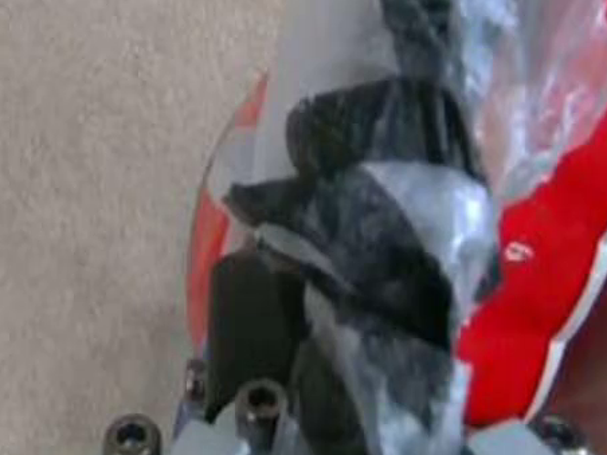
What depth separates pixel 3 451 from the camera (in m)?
0.369

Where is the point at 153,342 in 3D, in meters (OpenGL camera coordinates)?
(-0.099, -0.056, -0.420)

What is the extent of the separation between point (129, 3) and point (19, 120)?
0.096m

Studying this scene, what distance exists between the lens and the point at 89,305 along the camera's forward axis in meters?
0.403

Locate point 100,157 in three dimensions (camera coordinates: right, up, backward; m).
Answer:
(-0.133, 0.034, -0.413)

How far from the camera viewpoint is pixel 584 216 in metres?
0.207

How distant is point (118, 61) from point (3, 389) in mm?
174

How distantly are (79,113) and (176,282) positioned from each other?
104 millimetres

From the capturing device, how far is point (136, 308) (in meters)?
0.417

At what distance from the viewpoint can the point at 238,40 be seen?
0.467 metres

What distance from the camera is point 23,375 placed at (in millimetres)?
379

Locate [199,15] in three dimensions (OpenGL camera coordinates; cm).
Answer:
(-7.4, 11.2, -45.5)

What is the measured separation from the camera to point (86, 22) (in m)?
0.415

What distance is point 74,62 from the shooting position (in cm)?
40.9

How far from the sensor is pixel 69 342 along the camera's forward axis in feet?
1.294
